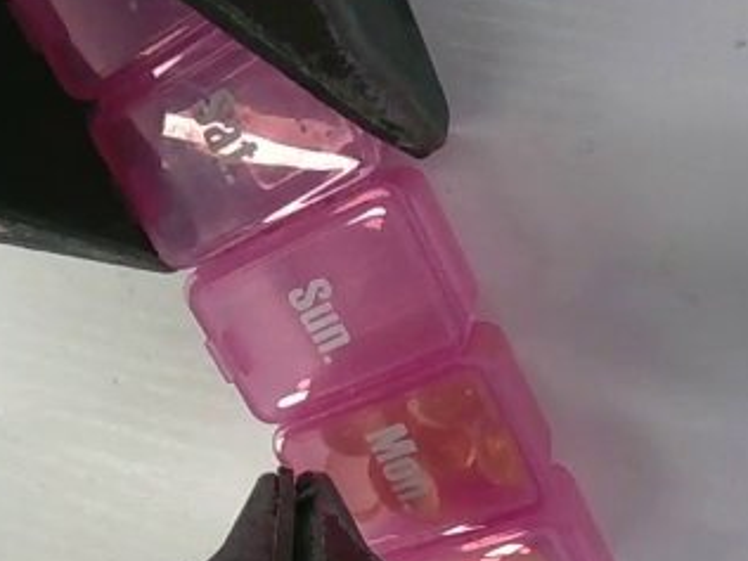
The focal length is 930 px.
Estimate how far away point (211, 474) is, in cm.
18.3
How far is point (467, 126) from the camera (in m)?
0.144
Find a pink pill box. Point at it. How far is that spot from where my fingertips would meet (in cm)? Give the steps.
Where the fingertips would meet: pixel (298, 491), depth ≈ 14.9 cm
Pink pill box: pixel (360, 289), depth ≈ 13.7 cm
Ahead = object depth − fingertip depth = 13.7 − 14.9 = -1.2 cm
Right of the fingertips ≈ 0.9 cm
Down from the fingertips ≈ -3.1 cm
Total distance = √(ahead² + right² + down²) = √((-1.2)² + 0.9² + (-3.1)²) = 3.4 cm
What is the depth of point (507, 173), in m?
0.146
